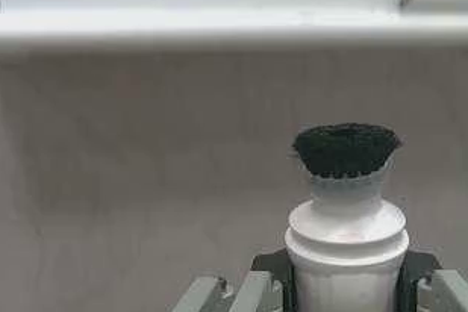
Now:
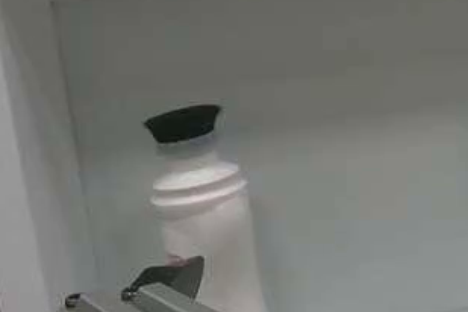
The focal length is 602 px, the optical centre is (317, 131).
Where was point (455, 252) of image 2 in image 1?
out of view
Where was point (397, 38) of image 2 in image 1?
out of view
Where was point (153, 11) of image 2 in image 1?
out of view
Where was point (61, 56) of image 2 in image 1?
out of view
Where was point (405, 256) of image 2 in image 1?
out of view
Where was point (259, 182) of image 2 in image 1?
out of view
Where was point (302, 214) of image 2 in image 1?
out of view
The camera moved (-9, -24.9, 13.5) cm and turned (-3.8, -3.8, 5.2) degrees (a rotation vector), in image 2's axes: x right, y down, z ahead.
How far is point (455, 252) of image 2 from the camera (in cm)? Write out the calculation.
Same point in image 1: out of view, so can't triangulate
Depth by eye ≈ 35.7 cm
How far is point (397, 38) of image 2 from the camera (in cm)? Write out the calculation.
Same point in image 1: out of view, so can't triangulate
Depth by eye ≈ 33.7 cm
